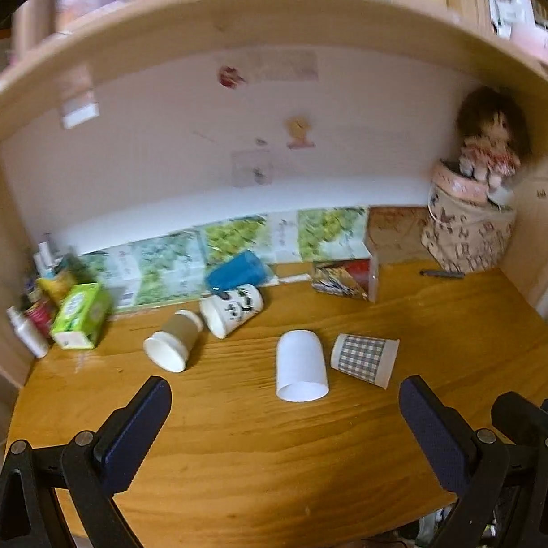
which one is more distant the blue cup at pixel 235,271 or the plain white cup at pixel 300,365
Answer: The blue cup
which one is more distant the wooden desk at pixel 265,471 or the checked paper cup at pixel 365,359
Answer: The checked paper cup
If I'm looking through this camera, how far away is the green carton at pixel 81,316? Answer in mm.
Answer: 419 millimetres
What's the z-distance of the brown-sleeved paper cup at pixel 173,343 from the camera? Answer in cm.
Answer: 37.7 centimetres
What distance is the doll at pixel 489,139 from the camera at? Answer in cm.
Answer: 37.8 centimetres
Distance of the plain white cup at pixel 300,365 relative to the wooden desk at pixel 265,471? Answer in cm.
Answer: 14.7 centimetres
